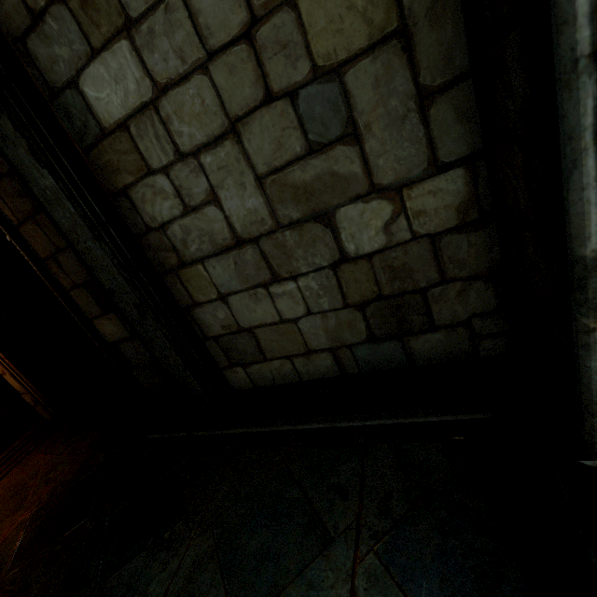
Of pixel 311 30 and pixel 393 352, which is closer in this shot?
pixel 311 30

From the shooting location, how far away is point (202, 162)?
2.12 m

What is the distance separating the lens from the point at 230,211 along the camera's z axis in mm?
2229

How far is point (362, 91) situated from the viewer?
1.67 m

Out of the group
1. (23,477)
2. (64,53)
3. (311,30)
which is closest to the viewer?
(311,30)

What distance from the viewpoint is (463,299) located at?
6.84 feet

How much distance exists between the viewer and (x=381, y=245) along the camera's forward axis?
2.06 meters

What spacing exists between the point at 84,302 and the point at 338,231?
2797 millimetres

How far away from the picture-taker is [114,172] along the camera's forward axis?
2.33 meters

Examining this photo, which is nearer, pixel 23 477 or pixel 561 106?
pixel 561 106

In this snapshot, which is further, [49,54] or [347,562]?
[49,54]

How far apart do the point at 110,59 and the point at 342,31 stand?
1.50m

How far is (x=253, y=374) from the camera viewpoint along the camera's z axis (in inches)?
120

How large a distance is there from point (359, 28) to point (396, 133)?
1.77 feet

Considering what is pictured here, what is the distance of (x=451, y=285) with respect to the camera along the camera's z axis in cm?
206

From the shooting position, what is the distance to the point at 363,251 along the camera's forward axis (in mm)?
2115

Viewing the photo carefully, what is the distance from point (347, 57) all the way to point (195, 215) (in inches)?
57.0

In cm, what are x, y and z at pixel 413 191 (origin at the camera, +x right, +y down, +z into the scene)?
(71, -66, 184)

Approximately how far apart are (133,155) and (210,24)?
3.32ft

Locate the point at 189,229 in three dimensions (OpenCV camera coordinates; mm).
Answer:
(-879, -554, 2414)

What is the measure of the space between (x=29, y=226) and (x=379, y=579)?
3.86 m

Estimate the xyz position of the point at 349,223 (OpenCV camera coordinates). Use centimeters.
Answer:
(35, -51, 204)

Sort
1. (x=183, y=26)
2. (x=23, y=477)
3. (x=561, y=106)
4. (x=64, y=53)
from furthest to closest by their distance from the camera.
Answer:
(x=23, y=477)
(x=64, y=53)
(x=183, y=26)
(x=561, y=106)
